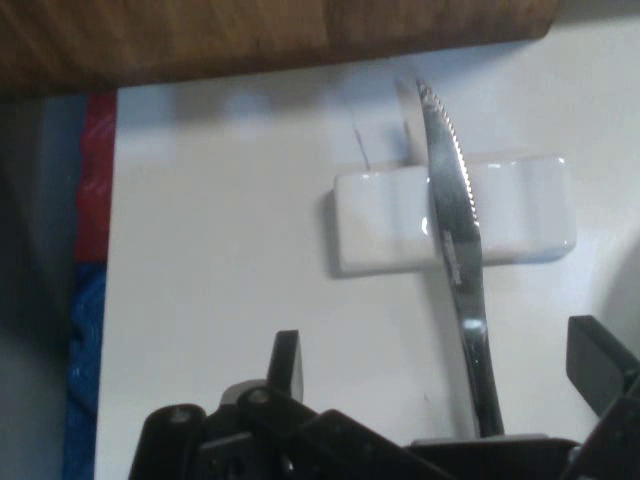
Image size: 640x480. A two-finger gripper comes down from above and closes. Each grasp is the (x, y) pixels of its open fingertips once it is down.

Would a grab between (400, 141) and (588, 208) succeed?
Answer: Yes

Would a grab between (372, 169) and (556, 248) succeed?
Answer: No

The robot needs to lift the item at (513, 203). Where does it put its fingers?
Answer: [[315, 219], [501, 291]]

